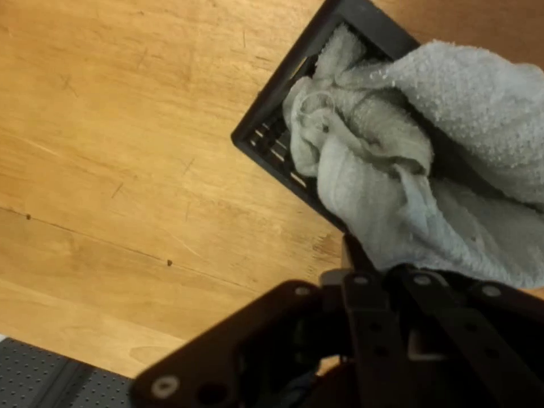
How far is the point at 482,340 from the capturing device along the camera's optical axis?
90 millimetres

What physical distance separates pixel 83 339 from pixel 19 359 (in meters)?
0.71

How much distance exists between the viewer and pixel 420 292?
0.389ft

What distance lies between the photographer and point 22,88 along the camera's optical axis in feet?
1.11

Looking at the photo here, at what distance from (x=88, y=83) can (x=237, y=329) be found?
288 millimetres

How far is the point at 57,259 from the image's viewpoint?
0.40 m

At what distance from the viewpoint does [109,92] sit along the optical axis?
1.072ft

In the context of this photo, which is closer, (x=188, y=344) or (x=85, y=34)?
(x=188, y=344)

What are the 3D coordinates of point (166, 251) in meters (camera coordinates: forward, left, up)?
(0.371, 0.093, -0.042)

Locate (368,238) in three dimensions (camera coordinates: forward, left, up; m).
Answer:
(0.137, -0.032, -0.012)

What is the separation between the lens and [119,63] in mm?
317

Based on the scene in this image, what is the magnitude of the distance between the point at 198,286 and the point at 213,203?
0.275 feet

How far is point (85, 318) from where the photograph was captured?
417 millimetres

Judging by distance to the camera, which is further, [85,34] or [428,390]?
[85,34]

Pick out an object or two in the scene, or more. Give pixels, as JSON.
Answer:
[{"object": "towel", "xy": [495, 147]}]

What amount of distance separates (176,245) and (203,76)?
0.15 metres

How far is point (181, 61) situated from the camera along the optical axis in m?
0.31

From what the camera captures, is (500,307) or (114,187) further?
(114,187)
